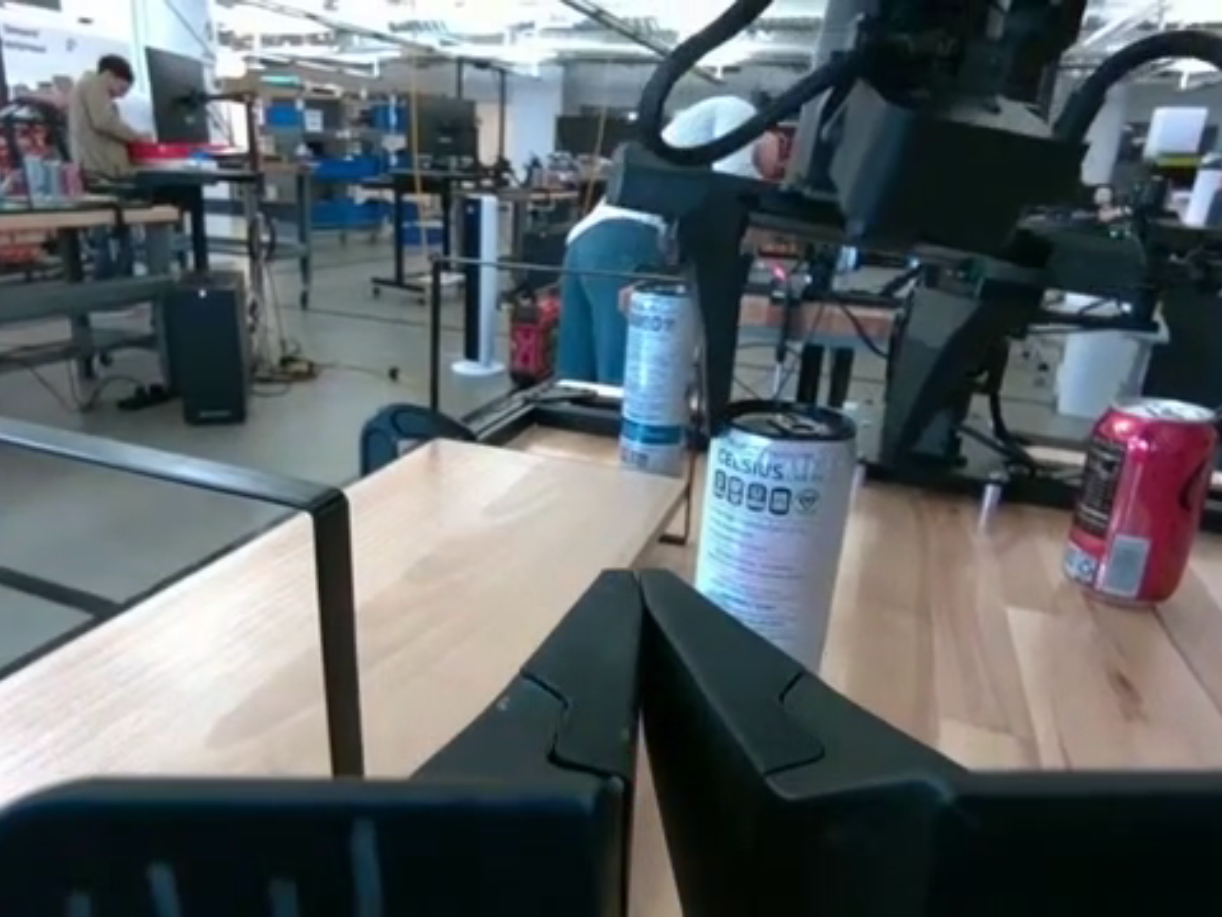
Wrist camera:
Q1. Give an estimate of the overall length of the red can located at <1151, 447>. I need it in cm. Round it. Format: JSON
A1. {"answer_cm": 13}

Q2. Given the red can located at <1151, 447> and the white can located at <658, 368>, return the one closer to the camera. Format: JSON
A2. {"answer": "red can"}

